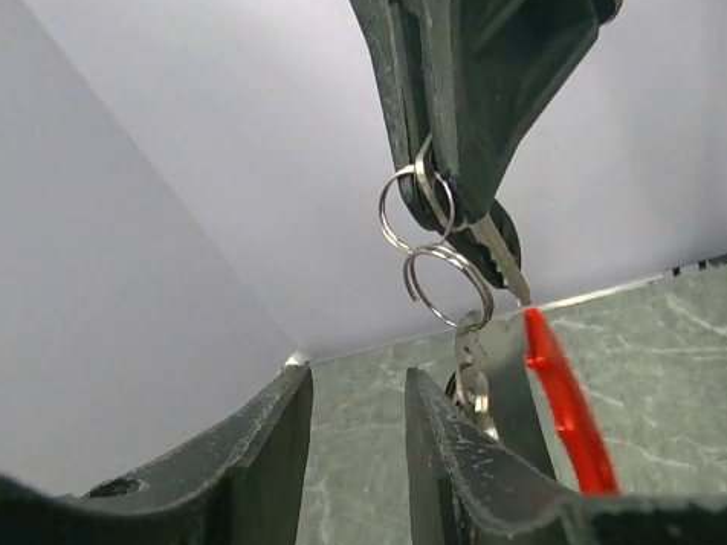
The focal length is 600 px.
**How far is point column 379, row 267 from where the picture was taken?**
90.5 cm

**From the camera, how far is point column 355, row 525?**
65.0 cm

**What is the depth value of point column 619, row 216?**
73.8 cm

**Tell me the distance from the camera to point column 371, row 287.**
93.2 cm

